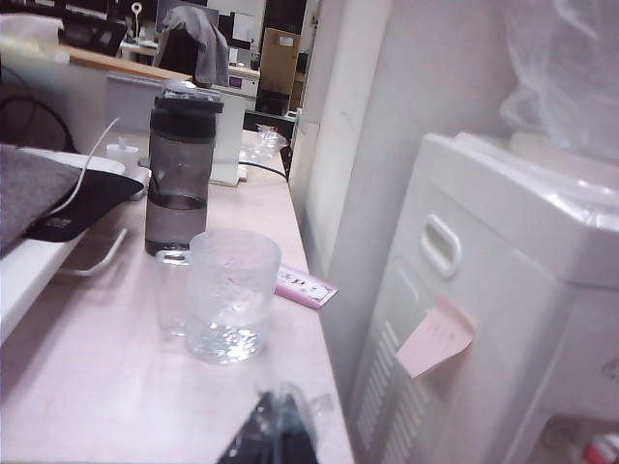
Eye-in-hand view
how wide would u say the plastic mug at pixel (230, 295) is
(Unit: centimetres)
Answer: ~7.3 cm.
how far the pink note at pixel (435, 338) from the plastic mug at pixel (230, 295)
(Unit: centimetres)
Answer: ~19.1 cm.
Please tell me how long the plastic mug at pixel (230, 295) is. (Unit: centimetres)
Answer: ~12.2 cm.
What is the true length of the dark tumbler at pixel (182, 164), not its size in pixels in centimetres?
Answer: ~20.0 cm.
Estimate, in the real 3D scene, the distance from the desk at pixel (117, 407) to the dark tumbler at pixel (182, 164). (Unit: centimetres)
Answer: ~27.8 cm.
